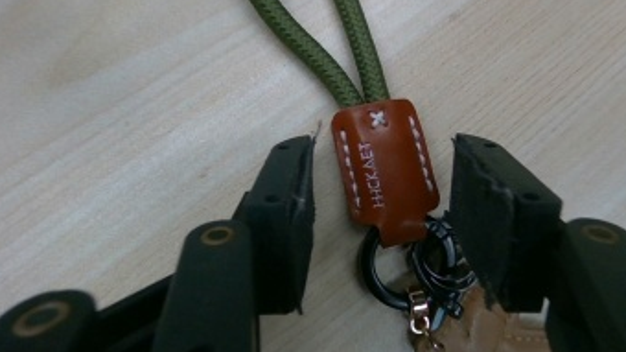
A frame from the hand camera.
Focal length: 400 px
Okay, and how long is the brown tag at (385, 166)? I need it in m. Leave out the unit.
0.038
How much jaw opening does the brown tag at (385, 166) require? I need it in m. Leave out the unit.
0.023
